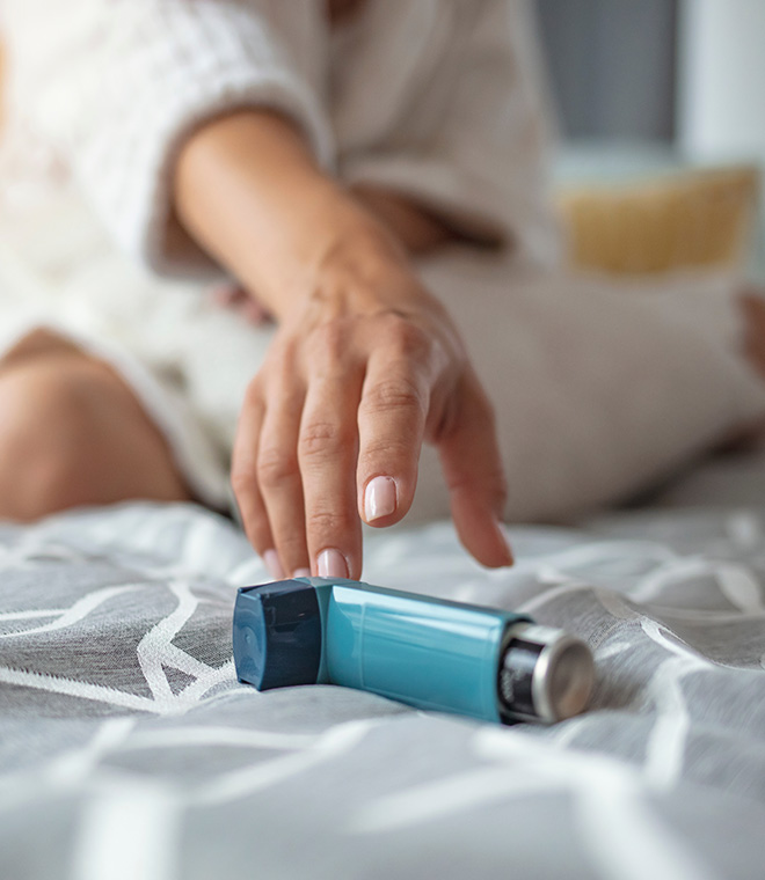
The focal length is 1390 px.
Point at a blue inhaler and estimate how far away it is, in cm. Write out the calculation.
Location: (408, 651)
Opposite edges: (234, 620), (592, 682)
Apparent size = sqrt((592 - 234)^2 + (682 - 620)^2) = 363 px
Physical size: about 8.9 cm
Depth = focal length * physical size / apparent size = 1390 * 8.9 / 363 = 34.1 cm
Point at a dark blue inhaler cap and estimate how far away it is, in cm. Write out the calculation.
Location: (277, 635)
Opposite edges: (275, 687), (281, 580)
Apparent size = sqrt((281 - 275)^2 + (687 - 580)^2) = 107 px
Physical size: about 2.7 cm
Depth = focal length * physical size / apparent size = 1390 * 2.7 / 107 = 35.1 cm
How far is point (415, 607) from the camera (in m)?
0.34
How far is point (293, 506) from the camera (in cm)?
40.2
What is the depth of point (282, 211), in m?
0.49
